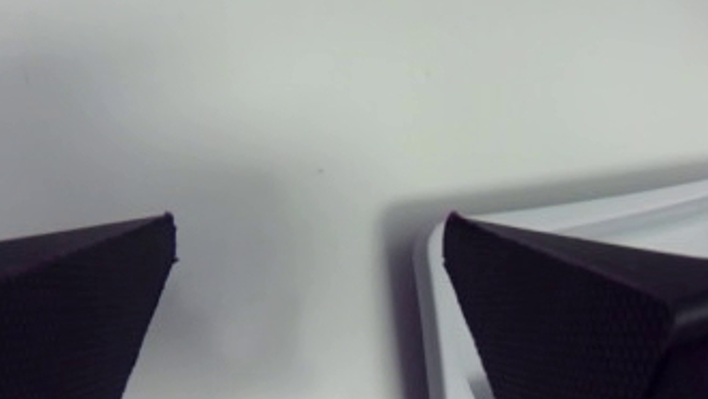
Would you say the surface at (492, 232) sits under 7cm away from the camera?
(A) No
(B) Yes
(A) No

What distance is there between the surface at (483, 286) and the surface at (606, 151)?
(A) 10.9cm
(B) 30.9cm
(C) 21.9cm
(D) 15.5cm
(C) 21.9cm

In the actual world, the surface at (284, 213) is how far from the surface at (464, 305)?
(A) 1.0cm
(B) 2.2cm
(C) 4.8cm
(D) 10.5cm
(D) 10.5cm

Depth reading at the surface at (284, 28)?
(A) 22.3cm
(B) 10.4cm
(C) 103.4cm
(D) 48.1cm
(A) 22.3cm

